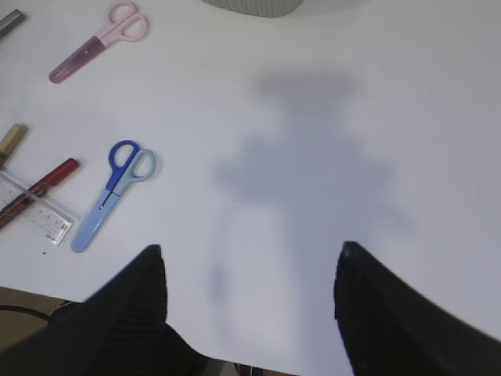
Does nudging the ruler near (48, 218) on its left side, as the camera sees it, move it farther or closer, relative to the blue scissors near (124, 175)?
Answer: closer
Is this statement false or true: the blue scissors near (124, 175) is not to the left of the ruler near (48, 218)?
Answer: true
